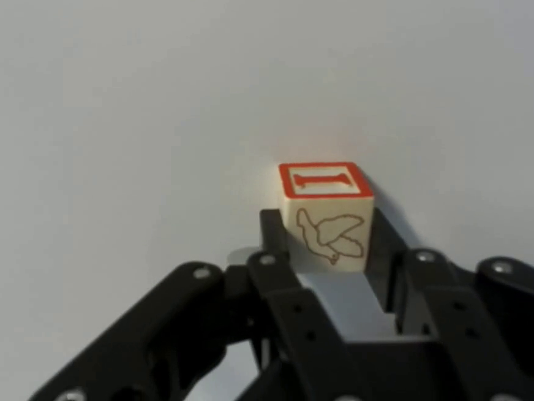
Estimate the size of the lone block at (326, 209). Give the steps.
Actual size ≈ 3.8 cm
Edges: (326, 162), (328, 267)
Apparent size = √((328 − 326)² + (267 − 162)²) = 105 px
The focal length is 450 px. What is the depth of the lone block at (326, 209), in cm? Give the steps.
Distance from the camera = focal length × actual size / apparent size = 450 × 3.8 / 105 = 16.3 cm
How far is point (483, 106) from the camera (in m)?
0.163
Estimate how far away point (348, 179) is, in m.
0.156
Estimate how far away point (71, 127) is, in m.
0.160
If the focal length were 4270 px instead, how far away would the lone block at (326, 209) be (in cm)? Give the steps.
Distance from the camera = focal length × actual size / apparent size = 4270 × 3.8 / 105 = 154.5 cm
